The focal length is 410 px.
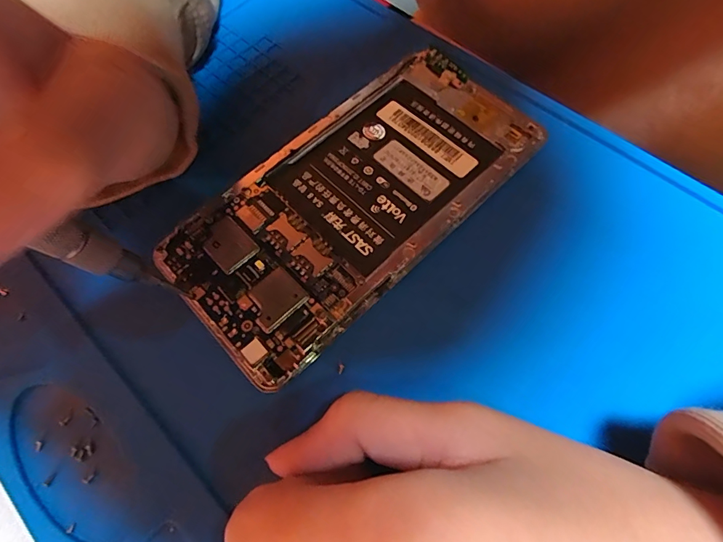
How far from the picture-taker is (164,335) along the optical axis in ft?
0.446

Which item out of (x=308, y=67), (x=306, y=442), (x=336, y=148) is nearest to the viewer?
(x=306, y=442)

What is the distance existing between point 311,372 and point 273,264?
0.038 m

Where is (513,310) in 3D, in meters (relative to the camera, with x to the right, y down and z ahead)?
(0.053, 0.013, 0.143)

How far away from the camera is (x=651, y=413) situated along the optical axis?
4.82 inches

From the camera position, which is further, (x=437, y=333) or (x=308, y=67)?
(x=308, y=67)

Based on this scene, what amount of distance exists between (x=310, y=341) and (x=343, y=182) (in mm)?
62

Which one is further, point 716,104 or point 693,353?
point 716,104

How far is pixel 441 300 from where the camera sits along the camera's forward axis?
0.462 feet

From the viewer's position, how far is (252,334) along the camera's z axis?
0.428 feet

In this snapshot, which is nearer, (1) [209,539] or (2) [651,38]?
(1) [209,539]

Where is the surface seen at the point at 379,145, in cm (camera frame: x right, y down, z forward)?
(0.7, -4.9, 16.2)

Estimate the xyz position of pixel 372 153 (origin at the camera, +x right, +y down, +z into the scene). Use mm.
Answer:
(4, -46, 161)

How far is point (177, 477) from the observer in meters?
0.120

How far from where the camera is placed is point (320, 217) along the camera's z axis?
0.150 meters

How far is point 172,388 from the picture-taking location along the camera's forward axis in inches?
5.13

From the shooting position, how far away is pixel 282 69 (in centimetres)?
18.9

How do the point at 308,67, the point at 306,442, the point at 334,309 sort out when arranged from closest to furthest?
the point at 306,442, the point at 334,309, the point at 308,67

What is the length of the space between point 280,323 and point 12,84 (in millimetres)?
86

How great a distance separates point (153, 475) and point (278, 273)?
0.228 ft

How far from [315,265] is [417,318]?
0.038m

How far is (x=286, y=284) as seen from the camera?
0.447 ft

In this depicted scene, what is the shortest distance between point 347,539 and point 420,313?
0.260 feet
